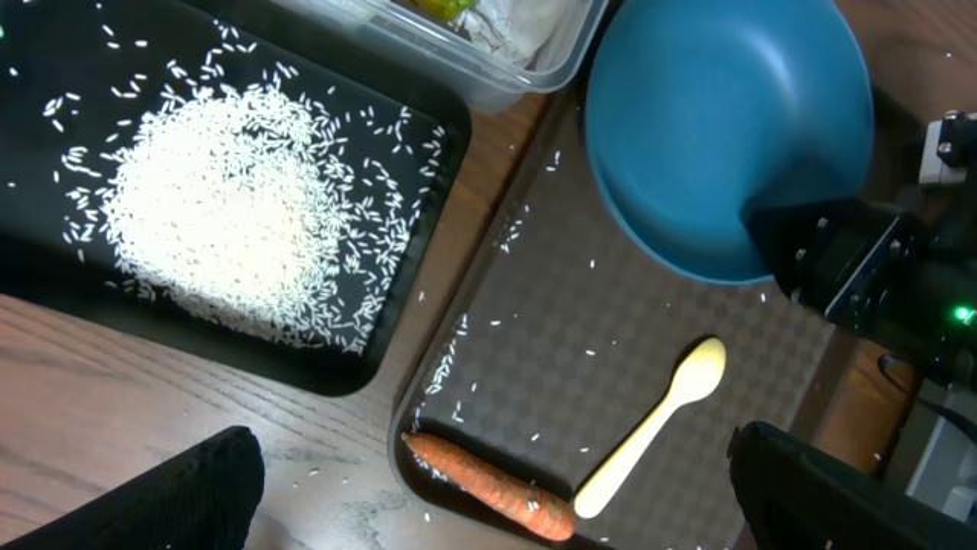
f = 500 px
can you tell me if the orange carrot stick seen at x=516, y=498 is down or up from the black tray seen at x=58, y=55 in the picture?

Down

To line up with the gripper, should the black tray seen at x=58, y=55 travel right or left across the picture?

Right

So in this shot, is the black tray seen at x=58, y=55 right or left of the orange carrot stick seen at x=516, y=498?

Left

